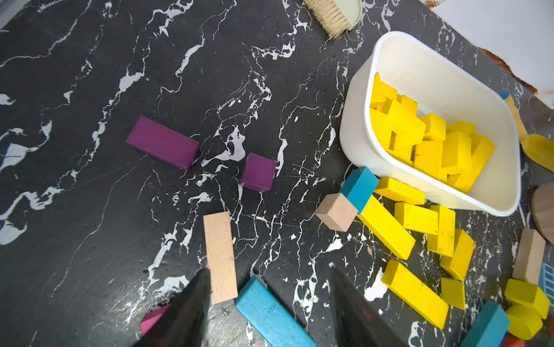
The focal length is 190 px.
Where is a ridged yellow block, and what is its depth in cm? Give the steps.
Position in the image: (454, 264)
Endpoints: (450, 275), (467, 234)
Apparent size = √((467 − 450)² + (275 − 234)²) = 44 px
Physical size ≈ 6.2 cm
Depth = focal length × physical size / apparent size = 190 × 6.2 / 44 = 26.8 cm
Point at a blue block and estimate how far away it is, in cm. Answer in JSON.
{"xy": [360, 183], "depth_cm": 22.7}
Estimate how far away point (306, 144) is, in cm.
24.7
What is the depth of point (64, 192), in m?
0.170
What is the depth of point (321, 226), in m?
0.232
